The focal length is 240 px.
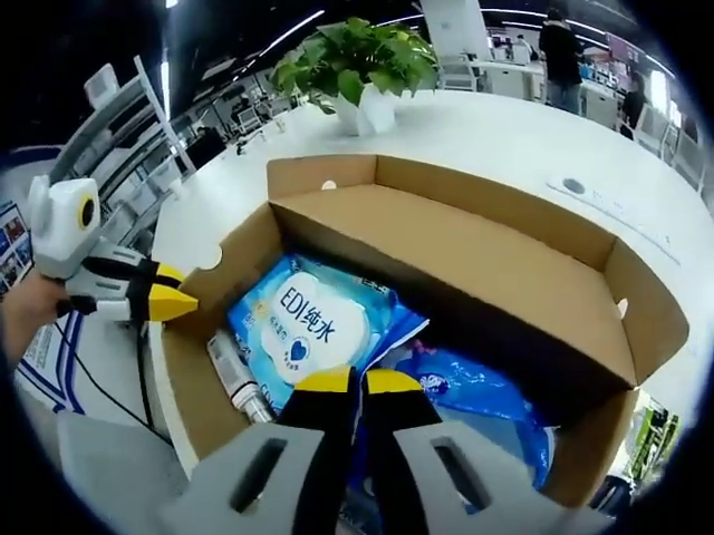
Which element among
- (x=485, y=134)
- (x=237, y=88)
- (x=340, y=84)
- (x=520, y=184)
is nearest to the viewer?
(x=520, y=184)

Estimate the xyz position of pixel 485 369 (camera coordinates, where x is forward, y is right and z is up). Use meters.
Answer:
(0.098, 0.065, -0.054)

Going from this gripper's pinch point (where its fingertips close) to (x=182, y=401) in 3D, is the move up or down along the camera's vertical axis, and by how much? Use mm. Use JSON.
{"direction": "down", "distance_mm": 31}

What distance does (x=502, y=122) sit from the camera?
40.6cm

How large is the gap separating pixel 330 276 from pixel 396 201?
0.355 feet

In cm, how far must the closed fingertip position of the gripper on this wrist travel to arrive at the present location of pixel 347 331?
2.4

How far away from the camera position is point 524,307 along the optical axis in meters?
0.084

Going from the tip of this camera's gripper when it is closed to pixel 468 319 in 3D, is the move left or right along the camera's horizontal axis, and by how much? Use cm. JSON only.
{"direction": "right", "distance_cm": 4.2}

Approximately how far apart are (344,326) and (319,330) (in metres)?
0.018

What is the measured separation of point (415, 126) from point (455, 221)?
0.408 m

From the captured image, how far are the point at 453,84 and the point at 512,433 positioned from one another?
11.118 ft

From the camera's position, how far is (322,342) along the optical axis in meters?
0.137

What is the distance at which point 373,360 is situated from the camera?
113 millimetres

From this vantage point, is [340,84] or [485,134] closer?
[340,84]

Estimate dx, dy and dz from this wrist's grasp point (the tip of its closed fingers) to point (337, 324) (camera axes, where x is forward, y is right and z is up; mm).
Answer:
(13, -24, 17)

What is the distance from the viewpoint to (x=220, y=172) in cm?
79.3

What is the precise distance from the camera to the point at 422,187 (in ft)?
0.830

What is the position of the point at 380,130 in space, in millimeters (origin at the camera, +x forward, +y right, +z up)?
(500, 56, 318)

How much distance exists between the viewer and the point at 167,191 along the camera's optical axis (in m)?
1.497

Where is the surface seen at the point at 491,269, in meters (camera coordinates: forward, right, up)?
(0.114, 0.073, -0.003)

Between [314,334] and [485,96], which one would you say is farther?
[485,96]

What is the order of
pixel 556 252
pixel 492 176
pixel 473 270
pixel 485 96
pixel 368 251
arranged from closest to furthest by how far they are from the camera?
1. pixel 473 270
2. pixel 368 251
3. pixel 556 252
4. pixel 492 176
5. pixel 485 96

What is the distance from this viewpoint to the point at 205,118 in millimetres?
4440

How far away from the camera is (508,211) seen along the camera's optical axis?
7.50 inches

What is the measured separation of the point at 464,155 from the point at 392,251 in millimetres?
320

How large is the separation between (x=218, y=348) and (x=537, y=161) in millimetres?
508
